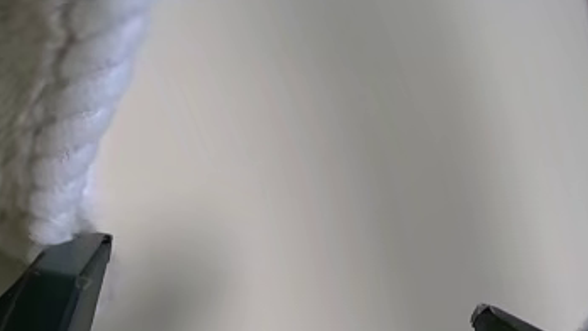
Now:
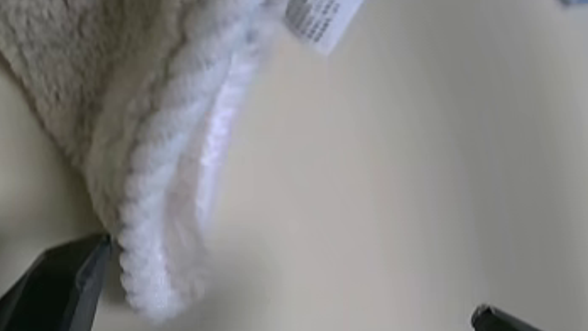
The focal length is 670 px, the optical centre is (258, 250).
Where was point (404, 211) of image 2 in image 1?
[292, 194]
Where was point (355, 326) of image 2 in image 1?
[237, 327]
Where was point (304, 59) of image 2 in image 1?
[164, 28]
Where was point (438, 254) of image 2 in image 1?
[334, 237]
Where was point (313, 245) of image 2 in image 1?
[182, 240]
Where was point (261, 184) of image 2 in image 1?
[112, 176]
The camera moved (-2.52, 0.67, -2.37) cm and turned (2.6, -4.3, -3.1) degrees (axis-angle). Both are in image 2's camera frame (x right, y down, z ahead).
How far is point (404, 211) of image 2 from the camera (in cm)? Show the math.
In image 1: (292, 194)
Lens distortion: small
With the camera's turn undone = (292, 194) rotated by (-2.6, 4.3, 3.1) degrees = (345, 228)
Shift in x = 345 - 404 = -59 px
Pixels from centre = 345 - 258 = 87 px
Depth = (focal length * move right - pixels from centre * move ahead) / shift = (670 * (-2.52) - 87 * (-2.37)) / (-59) = (-1688.4 - (-206.19)) / (-59) = -1482.21 / (-59) = 25.1 cm
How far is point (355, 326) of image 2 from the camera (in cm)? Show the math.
In image 1: (237, 327)
Lens distortion: small
With the camera's turn undone = (237, 327) rotated by (-2.6, 4.3, 3.1) degrees = (282, 358)
Shift in x = 282 - 355 = -73 px
Pixels from centre = 282 - 258 = 24 px
Depth = (focal length * move right - pixels from centre * move ahead) / shift = (670 * (-2.52) - 24 * (-2.37)) / (-73) = (-1688.4 - (-56.88)) / (-73) = -1631.52 / (-73) = 22.3 cm
